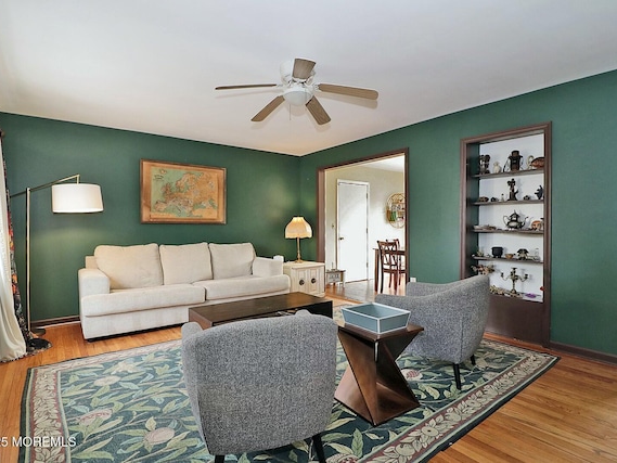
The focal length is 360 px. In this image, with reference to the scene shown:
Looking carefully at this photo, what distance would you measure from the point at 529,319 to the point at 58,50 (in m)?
4.59

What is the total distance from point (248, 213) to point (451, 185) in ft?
10.3

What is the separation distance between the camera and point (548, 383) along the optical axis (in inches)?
103

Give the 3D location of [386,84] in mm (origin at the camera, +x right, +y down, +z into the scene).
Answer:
(706, -1330, 3230)

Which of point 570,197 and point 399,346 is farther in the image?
point 570,197

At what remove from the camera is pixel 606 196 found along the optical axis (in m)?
3.00

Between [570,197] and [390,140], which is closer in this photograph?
[570,197]

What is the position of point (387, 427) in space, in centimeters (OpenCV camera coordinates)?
(45, 111, 203)

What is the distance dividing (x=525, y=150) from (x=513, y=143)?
0.50ft

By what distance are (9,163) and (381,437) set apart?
468cm

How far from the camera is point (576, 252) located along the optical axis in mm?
3168

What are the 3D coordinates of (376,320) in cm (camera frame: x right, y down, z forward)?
(40, 52, 208)

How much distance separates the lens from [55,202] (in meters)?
3.80

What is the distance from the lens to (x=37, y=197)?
13.8 feet

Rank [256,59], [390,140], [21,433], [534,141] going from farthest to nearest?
[390,140] → [534,141] → [256,59] → [21,433]

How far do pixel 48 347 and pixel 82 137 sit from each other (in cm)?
249

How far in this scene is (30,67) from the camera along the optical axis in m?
2.90

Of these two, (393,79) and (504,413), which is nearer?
(504,413)

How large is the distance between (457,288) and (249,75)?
2364mm

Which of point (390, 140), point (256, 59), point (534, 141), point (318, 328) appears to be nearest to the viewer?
point (318, 328)

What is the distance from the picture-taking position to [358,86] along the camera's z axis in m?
3.26

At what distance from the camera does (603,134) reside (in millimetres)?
3017

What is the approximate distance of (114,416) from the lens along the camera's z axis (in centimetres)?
219
